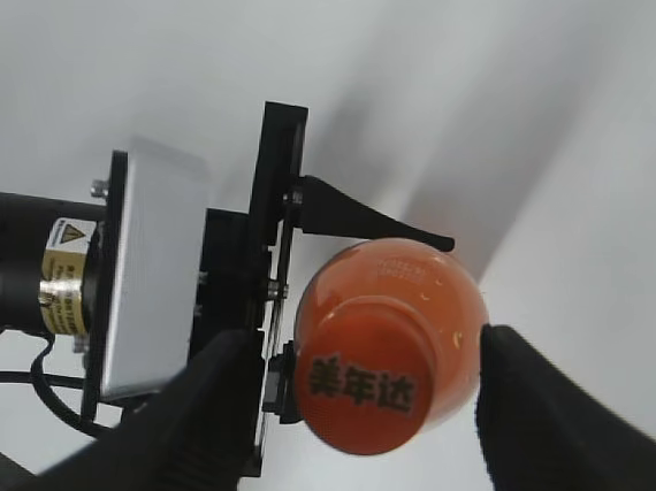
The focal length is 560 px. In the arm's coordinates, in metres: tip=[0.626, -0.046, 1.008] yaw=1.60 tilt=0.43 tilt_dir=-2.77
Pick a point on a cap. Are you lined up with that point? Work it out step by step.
Cap: at (366, 389)
Spot straight below the gripper: (365, 373)
Error right in the picture ≈ 0.000 m
Error up in the picture ≈ -0.003 m
Picture right, in the arm's axes = (cos(yaw), sin(yaw)) = (cos(1.60), sin(1.60)) = (-0.029, 1.000)
Picture up, in the arm's axes = (-sin(yaw), cos(yaw)) = (-1.000, -0.029)
Move = error right × picture right + error up × picture up = 0.000 × (-0.029, 1.000) + (-0.003) × (-1.000, -0.029) = (0.003, 0.000) m
Goal = tip + move = (0.626, -0.046) + (0.003, 0.000) = (0.629, -0.046) m
Length of the move = √(0.003² + 0.000²) = 0.003 m
Lined up (within 0.02 m)? 0.003 < 0.02, so yes
